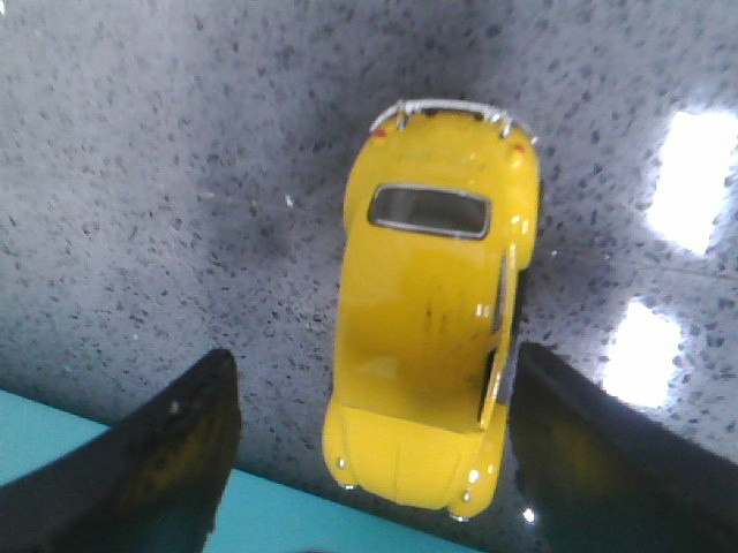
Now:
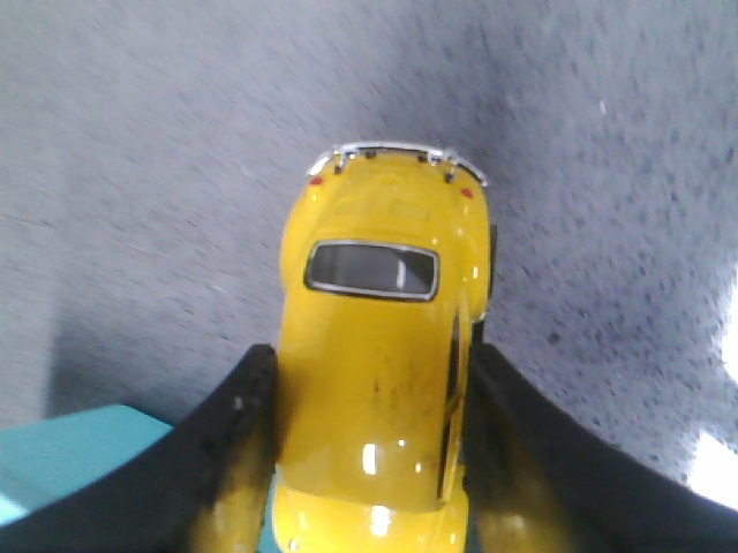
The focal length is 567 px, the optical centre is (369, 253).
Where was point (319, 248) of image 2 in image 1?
moved
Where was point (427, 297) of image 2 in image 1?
moved
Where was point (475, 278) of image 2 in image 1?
moved
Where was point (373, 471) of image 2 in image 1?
moved
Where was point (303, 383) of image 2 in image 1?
moved
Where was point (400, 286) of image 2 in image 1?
moved
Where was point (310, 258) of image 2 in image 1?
moved
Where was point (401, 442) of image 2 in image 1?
moved
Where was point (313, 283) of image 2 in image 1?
moved
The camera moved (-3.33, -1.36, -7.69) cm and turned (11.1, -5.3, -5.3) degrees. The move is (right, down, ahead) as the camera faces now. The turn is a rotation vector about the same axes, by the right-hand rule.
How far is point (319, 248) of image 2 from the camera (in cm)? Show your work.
In image 1: it moved, so can't triangulate
Depth ≈ 10.6 cm
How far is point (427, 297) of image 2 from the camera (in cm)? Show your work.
In image 1: it moved, so can't triangulate
Depth ≈ 10.0 cm
